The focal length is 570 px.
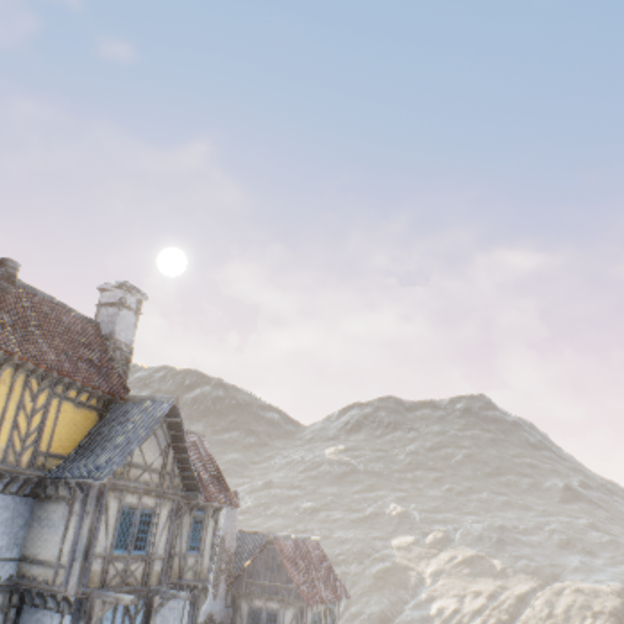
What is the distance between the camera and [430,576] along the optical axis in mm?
67814

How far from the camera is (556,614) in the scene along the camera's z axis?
5626 centimetres

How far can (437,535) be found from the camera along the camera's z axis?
80056mm

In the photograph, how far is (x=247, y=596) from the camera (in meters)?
29.8

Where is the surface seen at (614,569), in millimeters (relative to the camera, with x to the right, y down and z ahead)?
(36824, 31783, 71114)

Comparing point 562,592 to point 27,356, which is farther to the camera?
point 562,592

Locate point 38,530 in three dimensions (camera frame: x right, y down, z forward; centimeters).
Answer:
(-814, 652, 1667)

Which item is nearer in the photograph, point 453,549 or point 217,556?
point 217,556

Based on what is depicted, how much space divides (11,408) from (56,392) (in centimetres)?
166

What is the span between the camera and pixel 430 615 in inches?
2298

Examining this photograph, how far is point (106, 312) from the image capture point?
2242cm

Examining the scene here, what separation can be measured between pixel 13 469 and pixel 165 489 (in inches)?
202

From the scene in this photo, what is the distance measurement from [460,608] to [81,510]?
180 feet

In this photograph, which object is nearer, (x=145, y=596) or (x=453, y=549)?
(x=145, y=596)

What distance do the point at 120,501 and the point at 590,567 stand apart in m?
71.7

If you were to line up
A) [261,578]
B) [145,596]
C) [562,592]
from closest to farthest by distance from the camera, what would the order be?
1. [145,596]
2. [261,578]
3. [562,592]

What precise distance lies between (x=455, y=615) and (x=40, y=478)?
177 feet

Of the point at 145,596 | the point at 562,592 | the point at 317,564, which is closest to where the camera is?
the point at 145,596

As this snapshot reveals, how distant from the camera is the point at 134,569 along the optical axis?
17.6m

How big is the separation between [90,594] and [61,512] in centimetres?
245

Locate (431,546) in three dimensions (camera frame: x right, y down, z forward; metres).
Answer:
(15.90, 31.72, 77.20)

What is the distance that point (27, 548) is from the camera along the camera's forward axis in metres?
16.6

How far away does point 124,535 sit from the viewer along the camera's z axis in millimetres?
17304
